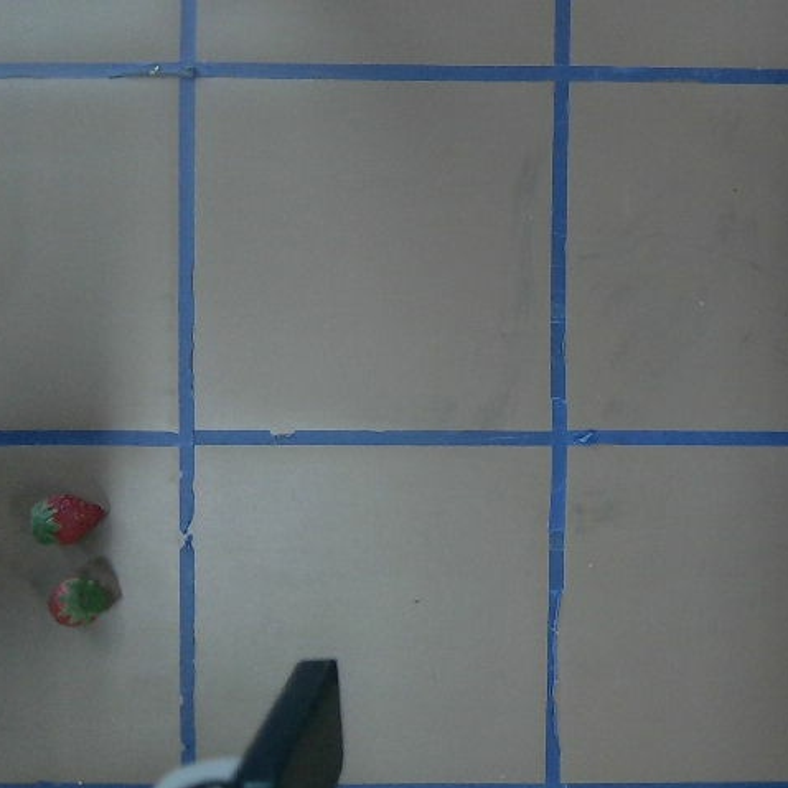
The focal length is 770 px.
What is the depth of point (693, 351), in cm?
50.2
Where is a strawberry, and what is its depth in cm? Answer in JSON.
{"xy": [63, 518], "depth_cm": 47.5}
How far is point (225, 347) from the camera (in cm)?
49.6
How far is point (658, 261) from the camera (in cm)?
49.9
